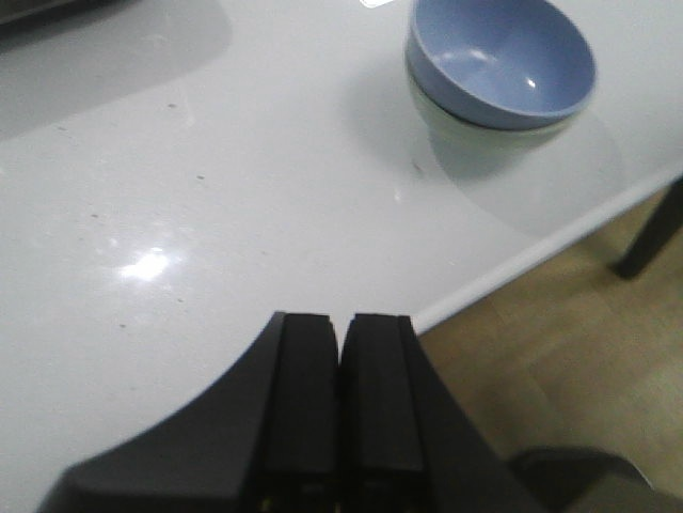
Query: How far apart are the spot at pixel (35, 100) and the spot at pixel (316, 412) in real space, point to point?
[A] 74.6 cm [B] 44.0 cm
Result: B
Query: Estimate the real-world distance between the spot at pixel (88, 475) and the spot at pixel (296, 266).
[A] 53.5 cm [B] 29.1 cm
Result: B
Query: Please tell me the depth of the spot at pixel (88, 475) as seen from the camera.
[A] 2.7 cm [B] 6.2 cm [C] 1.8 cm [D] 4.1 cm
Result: B
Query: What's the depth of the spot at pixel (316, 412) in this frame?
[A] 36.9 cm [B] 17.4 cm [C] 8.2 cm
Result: C
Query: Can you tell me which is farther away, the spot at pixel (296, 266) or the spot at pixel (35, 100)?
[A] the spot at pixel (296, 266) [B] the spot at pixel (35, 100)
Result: B
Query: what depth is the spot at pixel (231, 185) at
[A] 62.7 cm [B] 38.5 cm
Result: B
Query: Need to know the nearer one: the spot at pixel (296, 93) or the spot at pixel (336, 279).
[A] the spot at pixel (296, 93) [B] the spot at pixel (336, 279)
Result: B
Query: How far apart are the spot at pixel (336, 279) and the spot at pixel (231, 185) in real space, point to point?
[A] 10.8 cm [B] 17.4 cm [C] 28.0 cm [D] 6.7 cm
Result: A
